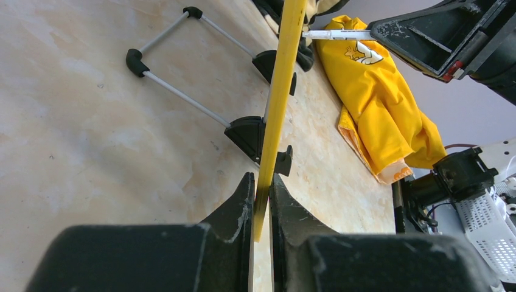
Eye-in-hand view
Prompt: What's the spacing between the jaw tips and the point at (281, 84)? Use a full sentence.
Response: The straight-line distance between the gripper tips and the point at (281, 84) is 7.1 centimetres.

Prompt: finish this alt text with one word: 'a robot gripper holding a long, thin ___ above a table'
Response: stick

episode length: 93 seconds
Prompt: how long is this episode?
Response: the episode is 93 seconds long.

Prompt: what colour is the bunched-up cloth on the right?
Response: bright yellow

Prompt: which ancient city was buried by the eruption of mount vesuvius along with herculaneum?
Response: pompeii

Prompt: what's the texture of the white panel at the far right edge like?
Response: it's dotted with lots of small holes.

